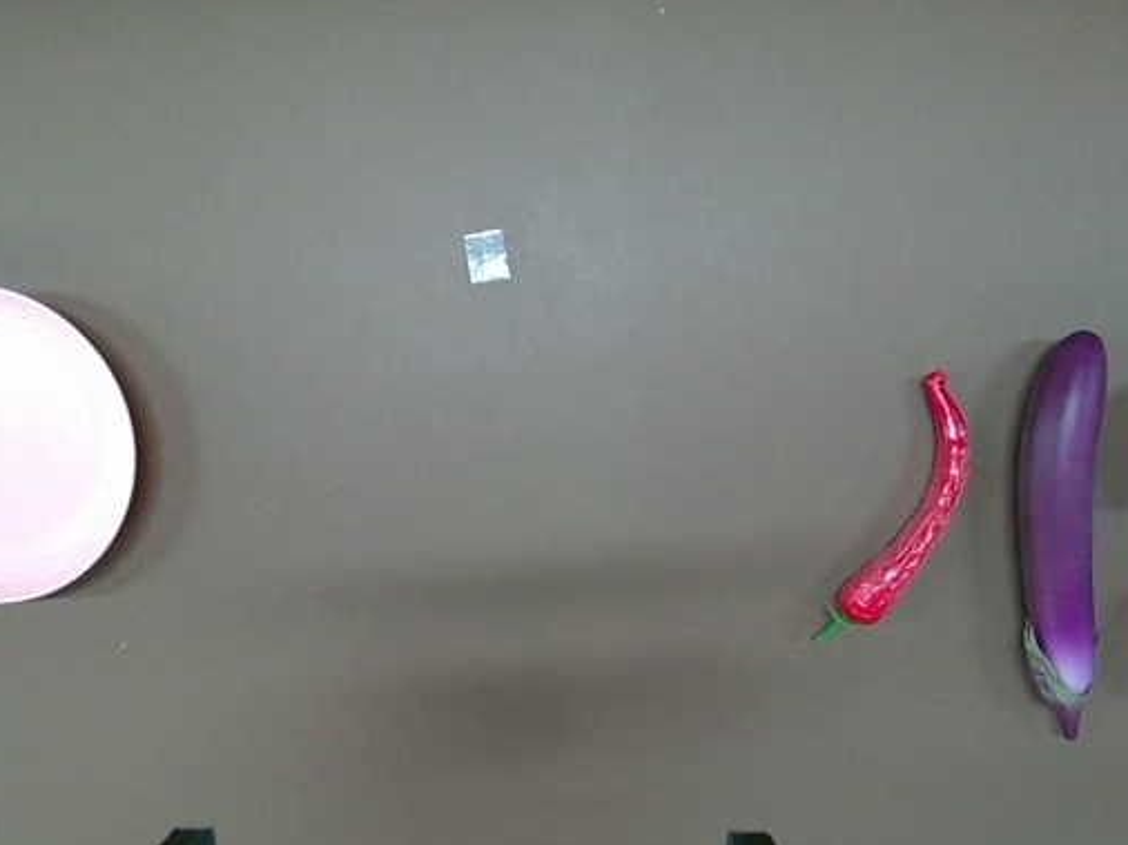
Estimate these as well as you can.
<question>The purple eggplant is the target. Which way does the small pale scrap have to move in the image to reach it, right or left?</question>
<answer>right</answer>
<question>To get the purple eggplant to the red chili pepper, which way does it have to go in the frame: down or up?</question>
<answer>down</answer>
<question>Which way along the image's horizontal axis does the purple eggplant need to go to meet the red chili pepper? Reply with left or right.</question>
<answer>left</answer>
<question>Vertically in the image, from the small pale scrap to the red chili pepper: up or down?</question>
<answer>down</answer>
